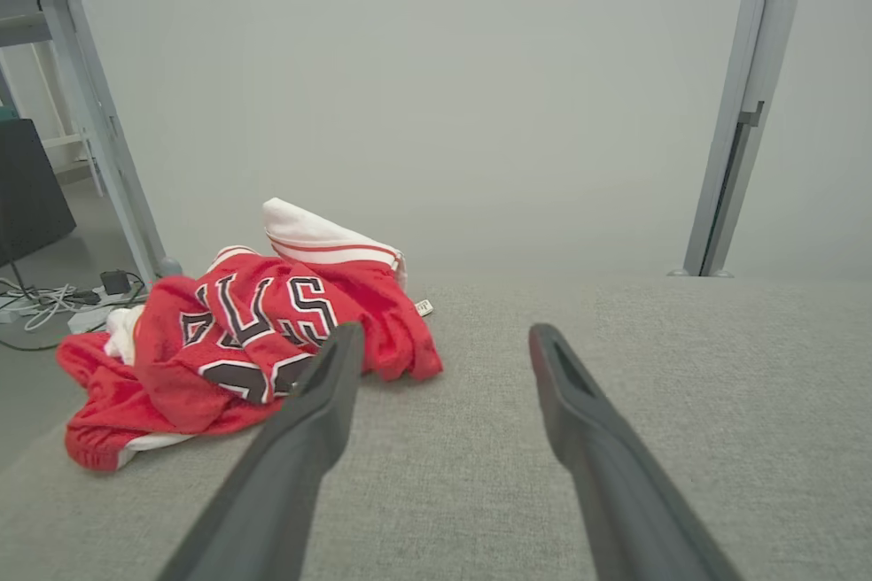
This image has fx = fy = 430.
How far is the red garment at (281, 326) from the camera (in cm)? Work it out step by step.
Physical size ≈ 20.2 cm
Edges: (83, 385), (402, 291)
Size in pixels = √((402 − 83)² + (385 − 291)²) = 333 px
Depth = focal length × physical size / size in pixels = 430 × 20.2 / 333 = 26.1 cm
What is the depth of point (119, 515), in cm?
21.6
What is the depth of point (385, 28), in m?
0.623
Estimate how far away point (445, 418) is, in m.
0.264
